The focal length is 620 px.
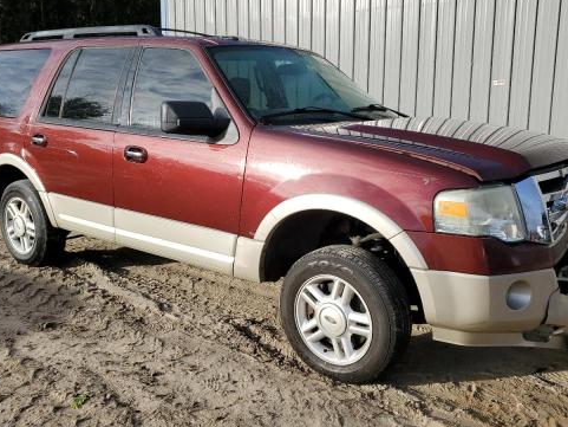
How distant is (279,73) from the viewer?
4.33 metres

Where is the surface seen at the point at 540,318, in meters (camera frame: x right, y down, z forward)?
(1.25, 0.51, 3.04)

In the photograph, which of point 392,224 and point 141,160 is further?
point 141,160

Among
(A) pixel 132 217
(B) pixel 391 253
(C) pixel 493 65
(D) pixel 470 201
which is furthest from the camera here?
(C) pixel 493 65

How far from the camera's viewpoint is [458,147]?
3.28 metres

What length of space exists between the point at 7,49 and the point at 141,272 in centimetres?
233

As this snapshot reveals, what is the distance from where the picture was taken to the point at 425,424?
2.99 meters

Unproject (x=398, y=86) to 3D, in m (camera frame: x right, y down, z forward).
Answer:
(1.56, -1.72, 8.54)

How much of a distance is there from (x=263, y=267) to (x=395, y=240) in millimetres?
926

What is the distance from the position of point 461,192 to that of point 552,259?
61 cm

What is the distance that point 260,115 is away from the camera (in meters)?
3.83

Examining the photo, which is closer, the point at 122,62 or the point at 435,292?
the point at 435,292

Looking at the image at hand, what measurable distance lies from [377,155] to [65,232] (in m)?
3.23

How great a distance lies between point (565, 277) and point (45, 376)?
293 cm

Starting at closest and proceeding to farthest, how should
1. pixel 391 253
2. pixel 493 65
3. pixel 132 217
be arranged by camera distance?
pixel 391 253 < pixel 132 217 < pixel 493 65

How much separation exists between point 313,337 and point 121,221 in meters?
1.78

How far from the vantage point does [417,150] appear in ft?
10.5

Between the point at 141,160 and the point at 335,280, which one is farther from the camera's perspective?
the point at 141,160

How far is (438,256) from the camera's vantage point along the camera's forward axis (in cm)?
302

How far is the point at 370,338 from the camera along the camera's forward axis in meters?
3.23

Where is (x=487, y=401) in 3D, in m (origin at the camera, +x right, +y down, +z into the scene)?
(1.06, 0.98, 3.23)

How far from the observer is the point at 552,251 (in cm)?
312

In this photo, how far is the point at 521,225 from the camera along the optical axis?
2998 millimetres
